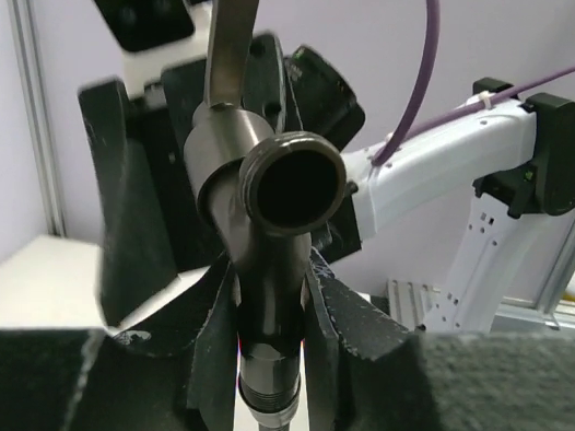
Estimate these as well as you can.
The point at (234,106) and the point at (503,201): which of them is farther from the lens? Reply in plain English.
The point at (503,201) is farther.
Please report the distance between the lens and the point at (290,344). Reply in plain English.
12.8 cm from the camera.
Is the point at (169,309) nearer to the point the photo was taken from than the point at (423,252)?
Yep.
Can you tell how far the point at (559,279) is from the camera? Reply in plain English.
I'd say 80.9 cm.
For this image, determine the depth of the point at (468,278). Reply in plain English.
Depth: 48.1 cm.
